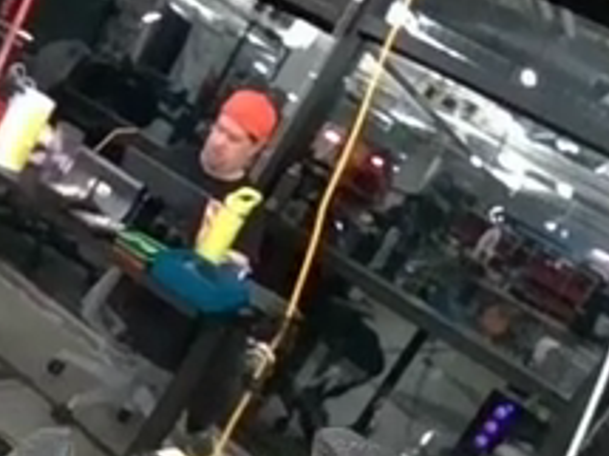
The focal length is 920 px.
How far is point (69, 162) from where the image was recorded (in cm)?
244.9

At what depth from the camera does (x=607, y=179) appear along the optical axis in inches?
137.88

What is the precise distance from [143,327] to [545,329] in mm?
1535

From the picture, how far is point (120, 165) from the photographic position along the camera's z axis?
8.433ft

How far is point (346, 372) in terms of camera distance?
3.628 m

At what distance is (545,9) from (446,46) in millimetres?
345

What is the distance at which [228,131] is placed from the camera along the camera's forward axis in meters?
2.951

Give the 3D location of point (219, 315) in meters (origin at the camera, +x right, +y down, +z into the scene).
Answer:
(-0.214, 0.216, 2.253)

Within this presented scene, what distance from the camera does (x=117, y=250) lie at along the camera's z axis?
219.9cm

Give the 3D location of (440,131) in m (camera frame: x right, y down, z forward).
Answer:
(0.474, -0.348, 3.612)

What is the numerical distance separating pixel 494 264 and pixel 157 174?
151.2 centimetres

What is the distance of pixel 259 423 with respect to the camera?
3699 millimetres

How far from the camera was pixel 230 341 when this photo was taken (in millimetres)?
2505

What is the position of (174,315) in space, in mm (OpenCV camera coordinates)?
(-386, 257, 2667)

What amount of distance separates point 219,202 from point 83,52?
142.3cm

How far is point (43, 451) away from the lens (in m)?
0.093

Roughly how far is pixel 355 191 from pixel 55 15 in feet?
4.699
